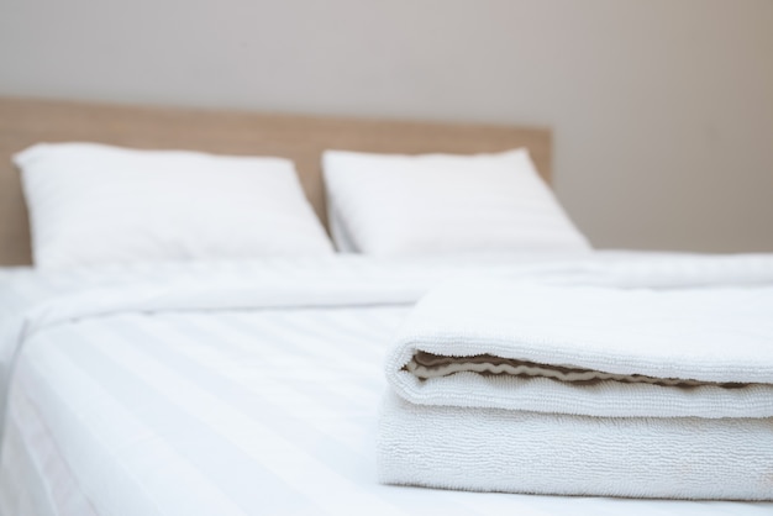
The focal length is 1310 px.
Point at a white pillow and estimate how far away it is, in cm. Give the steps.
Position in the image: (162, 205)
Edge pixels: (26, 198), (315, 215)
Apparent size = sqrt((315 - 26)^2 + (215 - 198)^2) = 289 px
True size: about 65.0 cm
Distance from the camera = focal length * true size / apparent size = 1310 * 65.0 / 289 = 294.6 cm
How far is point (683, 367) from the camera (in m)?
1.588
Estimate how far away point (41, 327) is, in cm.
219.5
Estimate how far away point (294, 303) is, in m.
2.274
